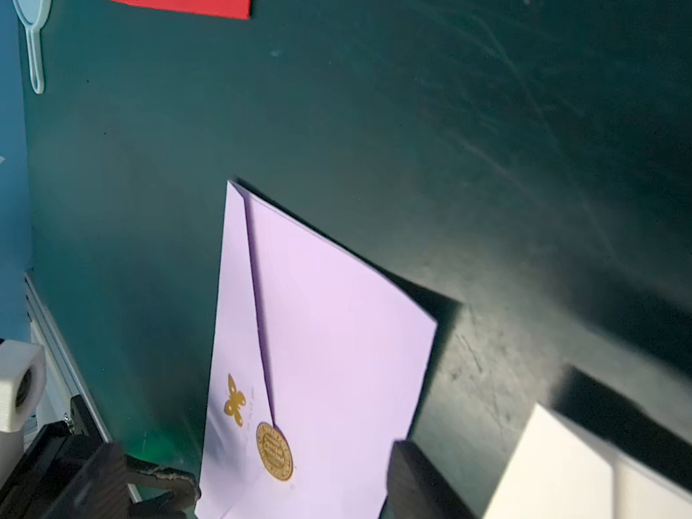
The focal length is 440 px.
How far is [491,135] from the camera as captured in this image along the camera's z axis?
12.1cm

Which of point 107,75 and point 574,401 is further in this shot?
point 107,75

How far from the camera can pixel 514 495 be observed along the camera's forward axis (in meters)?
0.139

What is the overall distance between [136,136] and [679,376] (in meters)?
0.254

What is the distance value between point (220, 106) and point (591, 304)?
0.150 metres

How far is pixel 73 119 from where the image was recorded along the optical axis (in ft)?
1.038

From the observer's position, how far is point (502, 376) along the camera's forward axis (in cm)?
13.5

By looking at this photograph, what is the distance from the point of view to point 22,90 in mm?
414

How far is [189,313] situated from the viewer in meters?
0.247

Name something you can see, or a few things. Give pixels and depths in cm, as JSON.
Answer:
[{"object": "lilac envelope", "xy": [333, 364], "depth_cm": 17.5}]

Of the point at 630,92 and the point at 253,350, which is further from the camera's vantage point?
the point at 253,350

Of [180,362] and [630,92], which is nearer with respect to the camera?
[630,92]

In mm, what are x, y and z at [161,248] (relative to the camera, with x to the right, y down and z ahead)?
(-114, -6, 254)

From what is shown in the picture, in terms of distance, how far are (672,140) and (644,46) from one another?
0.059 ft

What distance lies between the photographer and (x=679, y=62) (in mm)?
97

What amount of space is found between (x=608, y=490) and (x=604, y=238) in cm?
5.6

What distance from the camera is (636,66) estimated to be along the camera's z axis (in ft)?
0.331

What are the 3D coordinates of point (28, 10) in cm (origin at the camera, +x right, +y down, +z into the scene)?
(-28.3, -20.8, 32.9)
